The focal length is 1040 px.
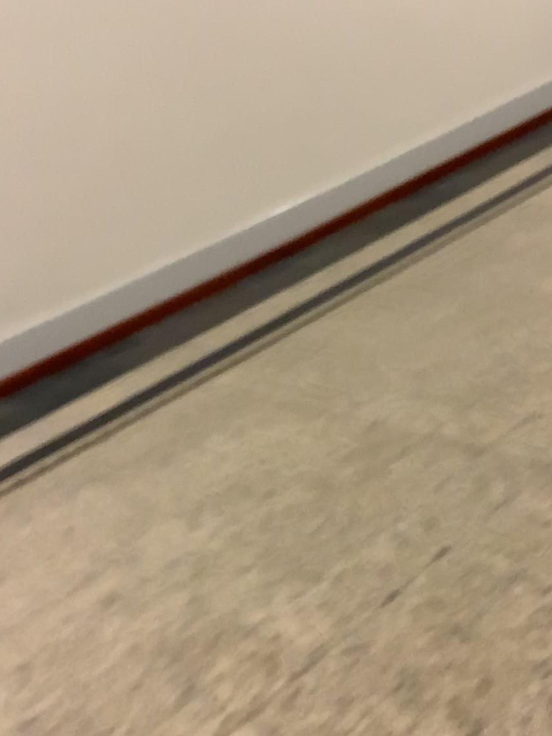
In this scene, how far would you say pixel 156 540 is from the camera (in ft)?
8.90

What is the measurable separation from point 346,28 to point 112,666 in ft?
11.3

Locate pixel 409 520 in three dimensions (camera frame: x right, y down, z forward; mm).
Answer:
(319, 365, 2477)

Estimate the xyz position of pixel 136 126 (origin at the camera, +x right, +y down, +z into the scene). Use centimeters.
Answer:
(-55, -97, 425)

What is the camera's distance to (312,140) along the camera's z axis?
15.9 ft

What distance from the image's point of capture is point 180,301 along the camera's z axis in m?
4.47

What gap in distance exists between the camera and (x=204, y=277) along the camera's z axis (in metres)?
4.51

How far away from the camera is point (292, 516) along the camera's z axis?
2.64m

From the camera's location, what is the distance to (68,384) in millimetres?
3908

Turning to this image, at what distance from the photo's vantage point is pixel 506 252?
402cm

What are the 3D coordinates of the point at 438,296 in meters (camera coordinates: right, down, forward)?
(0.59, -0.26, 3.78)

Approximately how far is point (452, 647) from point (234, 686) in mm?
448

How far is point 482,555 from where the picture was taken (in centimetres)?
228

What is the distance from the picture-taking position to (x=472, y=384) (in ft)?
9.99
